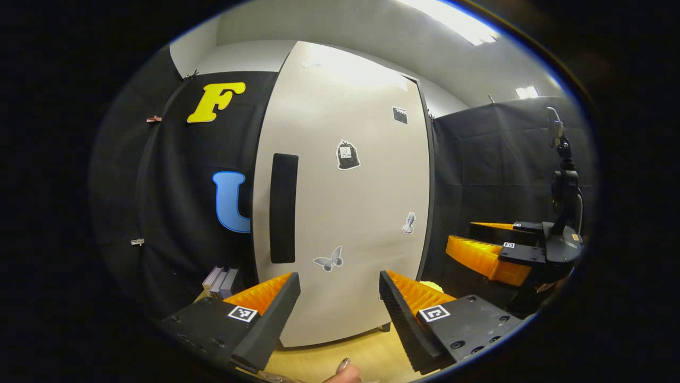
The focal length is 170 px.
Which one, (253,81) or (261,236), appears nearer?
(261,236)

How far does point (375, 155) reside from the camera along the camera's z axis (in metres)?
0.314

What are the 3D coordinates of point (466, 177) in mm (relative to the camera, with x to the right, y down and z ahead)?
(968, -139, 1029)

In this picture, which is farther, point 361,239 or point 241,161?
point 241,161

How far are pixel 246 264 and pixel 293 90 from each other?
2.490 ft

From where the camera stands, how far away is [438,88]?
1725 millimetres

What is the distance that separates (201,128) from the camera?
1.841ft

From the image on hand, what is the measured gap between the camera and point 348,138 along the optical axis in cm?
29.8

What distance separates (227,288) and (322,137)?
1.555 feet

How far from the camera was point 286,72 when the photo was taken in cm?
26.0

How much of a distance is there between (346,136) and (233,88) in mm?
885

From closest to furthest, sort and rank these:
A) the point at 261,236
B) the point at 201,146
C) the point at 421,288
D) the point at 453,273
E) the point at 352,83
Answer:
the point at 421,288, the point at 261,236, the point at 352,83, the point at 201,146, the point at 453,273

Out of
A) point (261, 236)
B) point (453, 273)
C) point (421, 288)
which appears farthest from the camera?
point (453, 273)

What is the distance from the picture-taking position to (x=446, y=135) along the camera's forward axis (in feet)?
3.803

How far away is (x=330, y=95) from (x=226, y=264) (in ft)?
2.712

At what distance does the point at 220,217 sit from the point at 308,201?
56.8cm

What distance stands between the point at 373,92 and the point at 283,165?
0.277 metres

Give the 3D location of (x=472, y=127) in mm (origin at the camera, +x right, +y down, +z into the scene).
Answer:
(1052, -591, 934)

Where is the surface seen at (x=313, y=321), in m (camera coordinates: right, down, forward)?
(-0.056, 0.313, 0.266)

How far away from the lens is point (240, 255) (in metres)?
0.615

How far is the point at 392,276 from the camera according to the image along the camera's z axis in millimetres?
128

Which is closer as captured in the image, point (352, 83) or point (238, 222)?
point (352, 83)

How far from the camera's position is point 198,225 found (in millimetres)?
551
